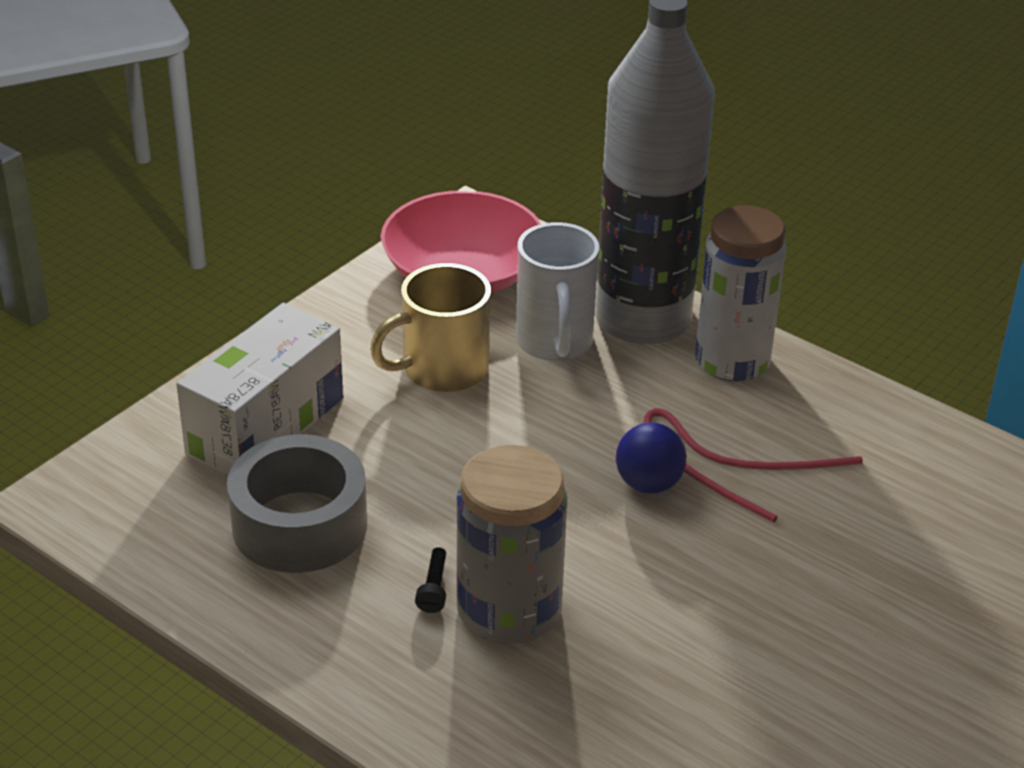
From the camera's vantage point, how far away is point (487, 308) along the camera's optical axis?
60.68 inches

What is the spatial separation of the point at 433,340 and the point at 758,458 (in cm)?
28.7

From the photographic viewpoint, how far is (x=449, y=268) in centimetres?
157.1

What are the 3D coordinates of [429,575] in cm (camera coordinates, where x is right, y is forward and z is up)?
(-6.2, 137.3, -14.3)

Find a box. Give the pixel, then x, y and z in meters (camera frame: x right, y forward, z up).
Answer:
(261, 387), at (-0.198, 1.446, -0.003)

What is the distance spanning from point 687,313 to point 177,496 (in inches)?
18.86

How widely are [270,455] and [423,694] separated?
243 millimetres

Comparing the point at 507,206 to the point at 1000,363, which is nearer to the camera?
the point at 507,206

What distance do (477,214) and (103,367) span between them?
1.49 metres

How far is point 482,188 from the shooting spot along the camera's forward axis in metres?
3.51

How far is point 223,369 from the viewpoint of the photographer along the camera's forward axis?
146.3 centimetres

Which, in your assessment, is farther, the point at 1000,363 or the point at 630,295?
the point at 1000,363

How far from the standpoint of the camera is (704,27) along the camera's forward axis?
4027mm

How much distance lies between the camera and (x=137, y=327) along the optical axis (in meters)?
3.15

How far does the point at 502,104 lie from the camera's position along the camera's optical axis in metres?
3.75

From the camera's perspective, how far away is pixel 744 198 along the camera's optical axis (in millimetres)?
3499

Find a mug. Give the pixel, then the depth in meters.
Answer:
[441, 337], 1.529 meters

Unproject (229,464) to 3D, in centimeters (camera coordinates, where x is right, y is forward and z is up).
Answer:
(-22.6, 146.6, -6.4)

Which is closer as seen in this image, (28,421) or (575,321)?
(575,321)
